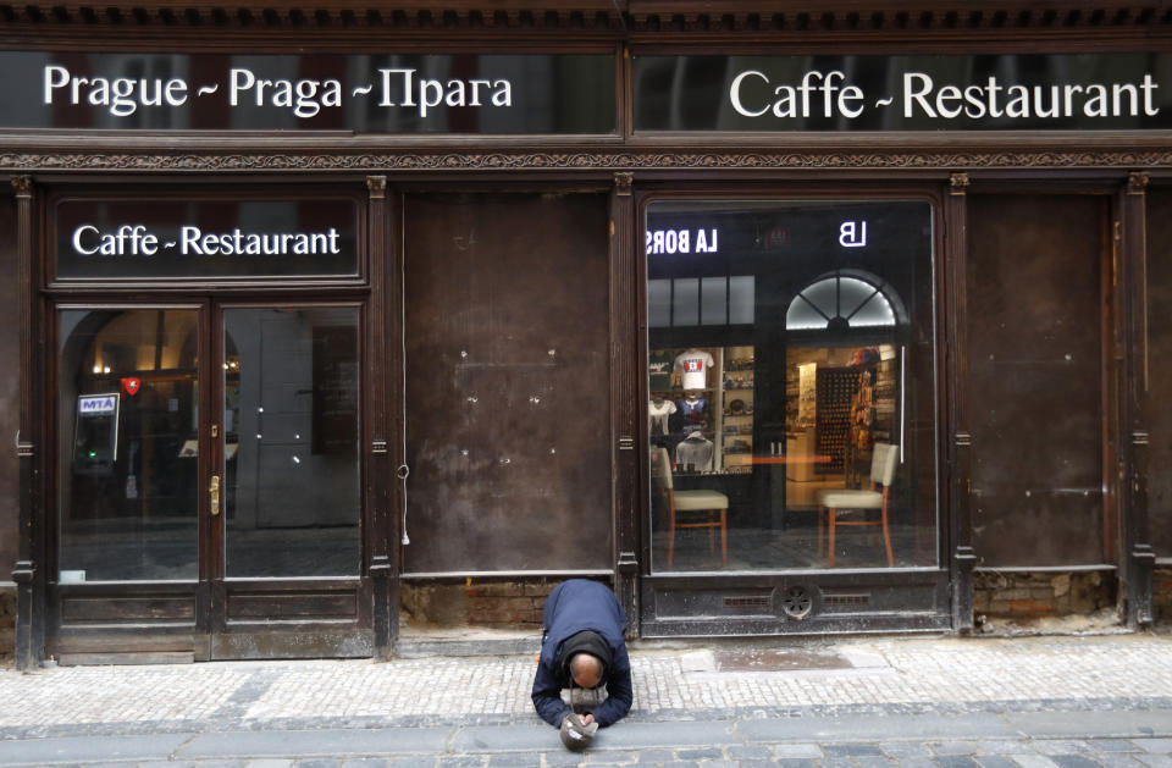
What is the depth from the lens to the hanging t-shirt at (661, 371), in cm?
659.8
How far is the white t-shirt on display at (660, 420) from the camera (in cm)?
662.1
